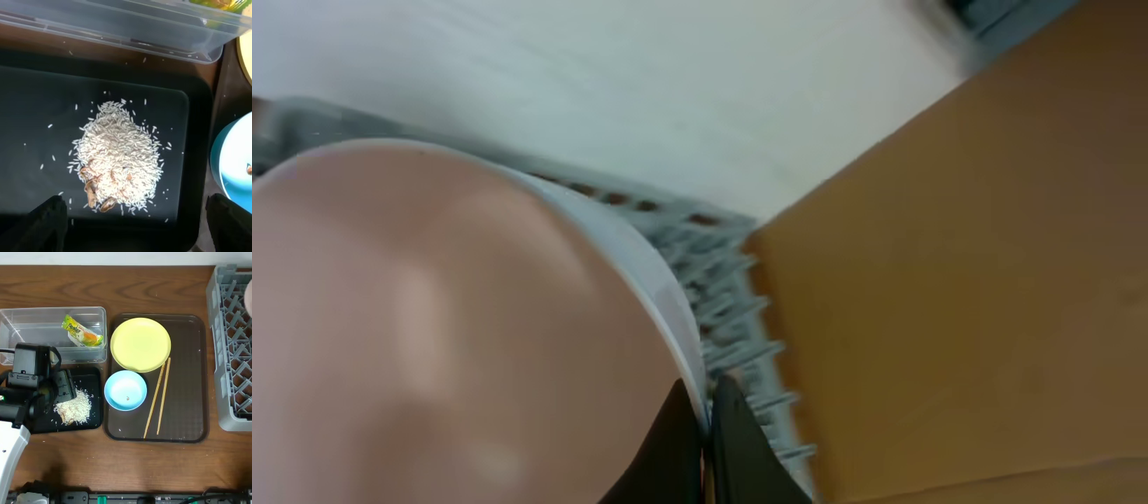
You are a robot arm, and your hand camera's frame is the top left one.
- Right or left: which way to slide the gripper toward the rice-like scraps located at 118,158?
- left
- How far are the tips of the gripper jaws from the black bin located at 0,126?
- 20.7 cm
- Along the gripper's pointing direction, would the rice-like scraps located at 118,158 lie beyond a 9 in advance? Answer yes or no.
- no
